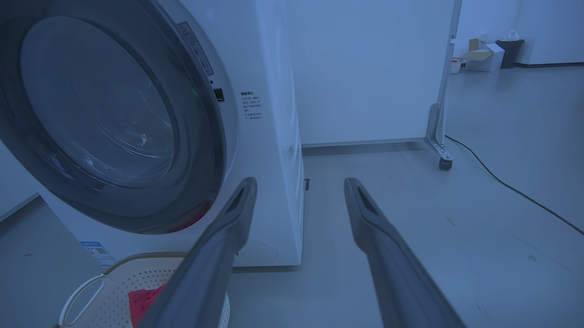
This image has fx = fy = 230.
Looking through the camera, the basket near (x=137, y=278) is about 48 cm away.
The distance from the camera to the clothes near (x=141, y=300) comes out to 42 cm.
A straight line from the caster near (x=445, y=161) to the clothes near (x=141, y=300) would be 97 cm long.
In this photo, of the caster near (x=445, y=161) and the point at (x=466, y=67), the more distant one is the point at (x=466, y=67).
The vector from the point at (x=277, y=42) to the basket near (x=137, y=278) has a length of 56 cm.
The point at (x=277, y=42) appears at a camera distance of 38 cm.
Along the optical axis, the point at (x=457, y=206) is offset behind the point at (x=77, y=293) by 27 cm.
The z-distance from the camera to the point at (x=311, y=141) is 97 cm.
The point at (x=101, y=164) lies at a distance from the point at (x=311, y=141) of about 72 cm.
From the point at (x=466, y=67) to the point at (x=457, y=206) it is 260 cm.
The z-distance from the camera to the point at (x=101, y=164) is 43 cm.
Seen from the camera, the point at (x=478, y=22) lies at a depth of 231 cm.
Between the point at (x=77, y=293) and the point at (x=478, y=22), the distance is 365 cm.
